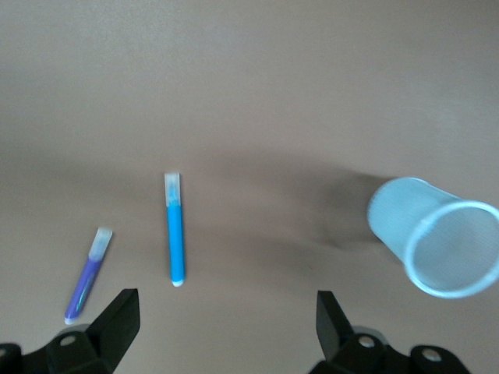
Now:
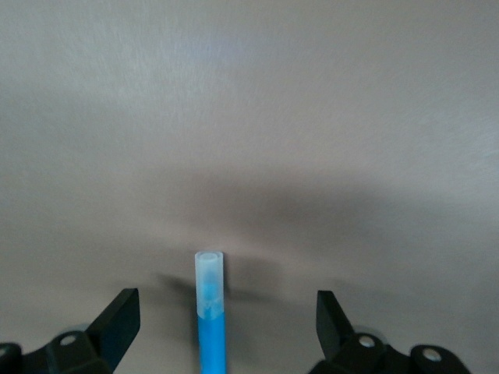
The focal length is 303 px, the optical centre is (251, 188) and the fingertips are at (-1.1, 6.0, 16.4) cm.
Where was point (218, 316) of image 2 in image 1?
[177, 206]
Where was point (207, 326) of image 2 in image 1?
[170, 211]
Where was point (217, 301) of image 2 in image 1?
[176, 198]
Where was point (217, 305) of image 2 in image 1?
[176, 200]
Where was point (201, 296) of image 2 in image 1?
[168, 195]
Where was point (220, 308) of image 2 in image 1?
[178, 202]
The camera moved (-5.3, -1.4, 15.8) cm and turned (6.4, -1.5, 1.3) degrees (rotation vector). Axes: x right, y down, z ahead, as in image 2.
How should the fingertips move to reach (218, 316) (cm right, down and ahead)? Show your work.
Match in image 1: (177, 206)
Lens distortion: small
Corrected for the turn = (177, 206) rotated by (-6.4, 1.5, -1.3) degrees = (185, 242)
Parallax in y = 242 - 316 = -74 px
Pixels from centre = 242 - 188 = 54 px
Depth = (focal length * move down - pixels from centre * move ahead) / parallax = (303 * (-1.4) - 54 * 15.8) / (-74) = (-424.2 - 853.2) / (-74) = -1277.4 / (-74) = 17.3 cm
Right of the camera = (x - centre x) * depth / focal length = (218 - 251) * 17.3 / 303 = -1.9 cm
Down from the camera = (y - centre y) * depth / focal length = (316 - 188) * 17.3 / 303 = 7.3 cm
From the fingertips = (right, down, depth) - fingertips = (-1.9, 7.3, 17.3) - (-1.1, 6.0, 16.4) = (-0.8, 1.3, 0.9) cm
Between the fingers? maybe
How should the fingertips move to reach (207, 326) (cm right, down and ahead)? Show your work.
Match in image 1: (170, 211)
Lens distortion: small
Corrected for the turn = (170, 211) rotated by (-6.4, 1.5, -1.3) degrees = (178, 247)
Parallax in y = 247 - 326 = -79 px
Pixels from centre = 247 - 188 = 59 px
Depth = (focal length * move down - pixels from centre * move ahead) / parallax = (303 * (-1.4) - 59 * 15.8) / (-79) = (-424.2 - 932.2) / (-79) = -1356.4 / (-79) = 17.2 cm
Right of the camera = (x - centre x) * depth / focal length = (207 - 251) * 17.2 / 303 = -2.5 cm
Down from the camera = (y - centre y) * depth / focal length = (326 - 188) * 17.2 / 303 = 7.8 cm
From the fingertips = (right, down, depth) - fingertips = (-2.5, 7.8, 17.2) - (-1.1, 6.0, 16.4) = (-1.4, 1.8, 0.8) cm
Between the fingers? no
